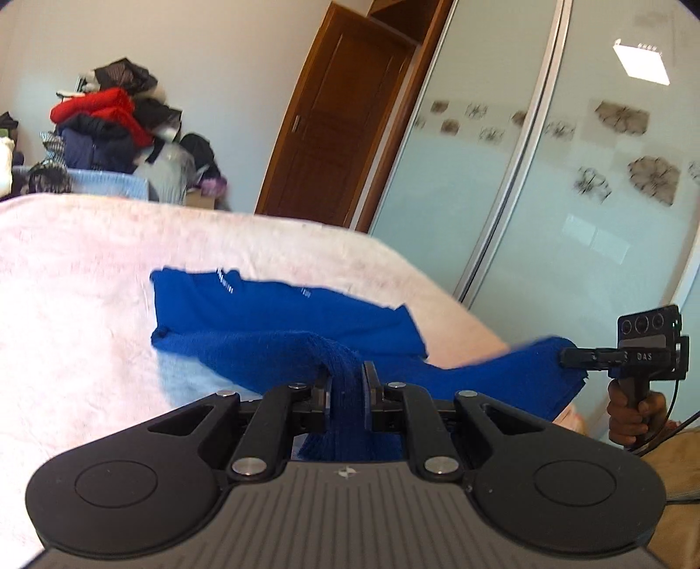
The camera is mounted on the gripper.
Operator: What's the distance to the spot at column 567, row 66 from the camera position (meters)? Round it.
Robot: The spot at column 567, row 66 sits 0.77 meters from the camera.
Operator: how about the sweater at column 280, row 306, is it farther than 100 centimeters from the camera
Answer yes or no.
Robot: No
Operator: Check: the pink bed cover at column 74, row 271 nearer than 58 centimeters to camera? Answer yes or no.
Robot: Yes
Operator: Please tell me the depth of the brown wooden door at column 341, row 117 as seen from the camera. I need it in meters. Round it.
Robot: The depth of the brown wooden door at column 341, row 117 is 2.50 meters.
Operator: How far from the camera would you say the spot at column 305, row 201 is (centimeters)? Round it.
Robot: The spot at column 305, row 201 lies at roughly 274 centimeters from the camera.
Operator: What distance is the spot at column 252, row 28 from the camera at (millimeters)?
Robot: The distance from the camera to the spot at column 252, row 28 is 1810 millimeters.
